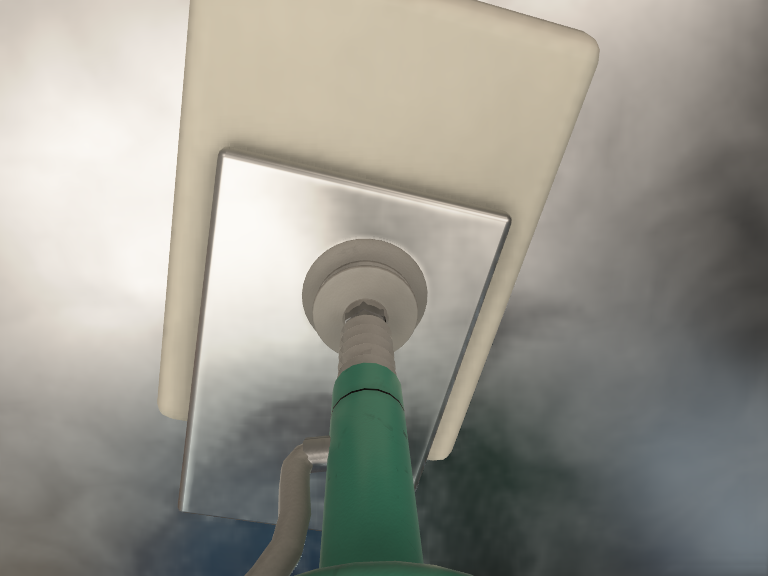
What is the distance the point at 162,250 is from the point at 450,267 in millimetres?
120

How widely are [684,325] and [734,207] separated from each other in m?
0.057

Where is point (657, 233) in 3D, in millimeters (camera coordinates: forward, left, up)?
(222, -116, 23)

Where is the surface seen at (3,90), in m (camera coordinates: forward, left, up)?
(0.188, 0.137, 0.071)

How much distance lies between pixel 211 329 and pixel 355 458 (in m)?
0.106

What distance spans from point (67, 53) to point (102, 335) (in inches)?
4.51

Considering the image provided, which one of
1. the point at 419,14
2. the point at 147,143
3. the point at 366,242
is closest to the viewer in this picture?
the point at 419,14

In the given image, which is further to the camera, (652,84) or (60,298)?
(60,298)

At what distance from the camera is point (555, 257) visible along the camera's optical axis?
22.4cm

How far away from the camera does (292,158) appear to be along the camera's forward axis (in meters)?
0.173

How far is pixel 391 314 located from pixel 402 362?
3.3 cm

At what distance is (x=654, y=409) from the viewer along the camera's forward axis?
0.261m

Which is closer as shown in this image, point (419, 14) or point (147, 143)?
point (419, 14)

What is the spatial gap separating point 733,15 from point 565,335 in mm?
138

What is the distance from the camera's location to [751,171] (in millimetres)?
212

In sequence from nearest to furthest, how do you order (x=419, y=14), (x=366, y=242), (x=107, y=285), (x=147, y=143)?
1. (x=419, y=14)
2. (x=366, y=242)
3. (x=147, y=143)
4. (x=107, y=285)

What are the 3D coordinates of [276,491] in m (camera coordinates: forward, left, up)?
(0.223, 0.046, -0.087)

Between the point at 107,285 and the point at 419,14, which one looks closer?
the point at 419,14

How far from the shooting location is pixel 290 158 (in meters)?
0.173

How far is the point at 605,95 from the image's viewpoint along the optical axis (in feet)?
0.648

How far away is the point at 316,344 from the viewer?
19.3 cm

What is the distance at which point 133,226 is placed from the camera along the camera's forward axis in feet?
0.691

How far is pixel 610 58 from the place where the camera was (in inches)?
7.56
